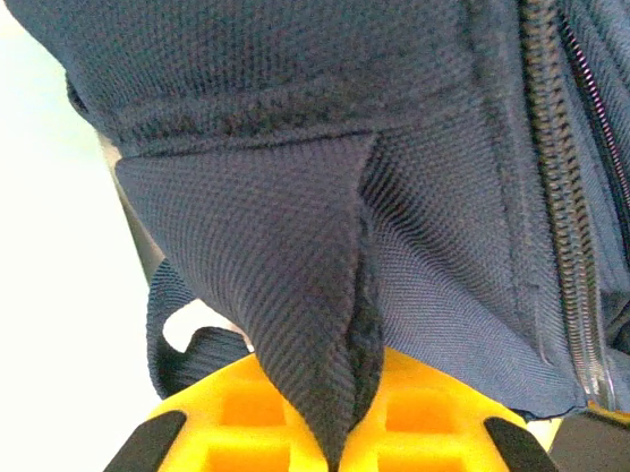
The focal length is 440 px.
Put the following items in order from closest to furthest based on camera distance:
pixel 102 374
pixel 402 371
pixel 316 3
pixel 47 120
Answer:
pixel 316 3 < pixel 402 371 < pixel 47 120 < pixel 102 374

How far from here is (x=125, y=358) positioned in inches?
5.40

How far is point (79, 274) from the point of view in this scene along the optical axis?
0.12m

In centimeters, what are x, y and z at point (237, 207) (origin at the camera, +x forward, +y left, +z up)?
(6.4, 1.1, 0.4)

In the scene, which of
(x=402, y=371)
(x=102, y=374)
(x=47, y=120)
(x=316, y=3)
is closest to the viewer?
(x=316, y=3)

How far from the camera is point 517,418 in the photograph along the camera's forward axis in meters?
0.06

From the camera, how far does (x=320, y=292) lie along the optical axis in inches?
2.44

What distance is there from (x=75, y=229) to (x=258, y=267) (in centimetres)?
7.5

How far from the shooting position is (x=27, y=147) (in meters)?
0.10

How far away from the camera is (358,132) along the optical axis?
0.06 meters

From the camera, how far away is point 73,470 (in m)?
0.14

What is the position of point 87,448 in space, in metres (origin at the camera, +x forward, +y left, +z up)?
(0.142, 0.072, -0.067)

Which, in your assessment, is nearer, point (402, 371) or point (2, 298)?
point (402, 371)

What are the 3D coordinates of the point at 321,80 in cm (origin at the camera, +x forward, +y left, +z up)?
(6.1, -0.1, 2.1)

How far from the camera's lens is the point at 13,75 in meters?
0.10

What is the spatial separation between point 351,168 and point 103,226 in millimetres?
84

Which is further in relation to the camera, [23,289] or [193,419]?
[23,289]

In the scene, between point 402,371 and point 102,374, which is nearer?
point 402,371

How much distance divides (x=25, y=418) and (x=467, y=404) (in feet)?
0.41

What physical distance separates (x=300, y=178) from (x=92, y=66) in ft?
0.12

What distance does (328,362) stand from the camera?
0.204 ft

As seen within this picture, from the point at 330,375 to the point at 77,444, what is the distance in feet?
0.38

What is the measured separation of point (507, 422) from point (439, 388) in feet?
0.04
